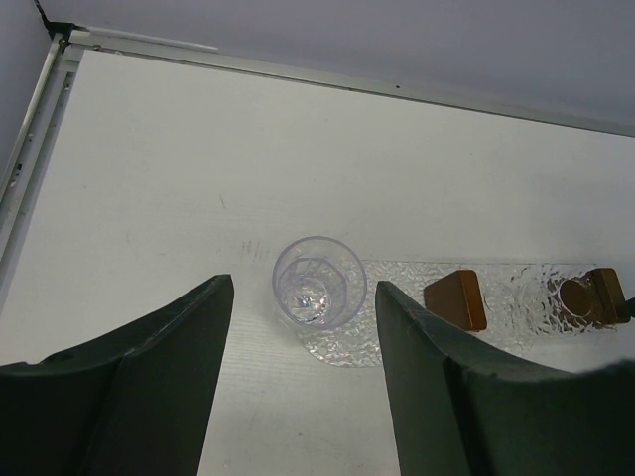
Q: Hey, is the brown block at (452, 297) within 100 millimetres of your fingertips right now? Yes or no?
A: no
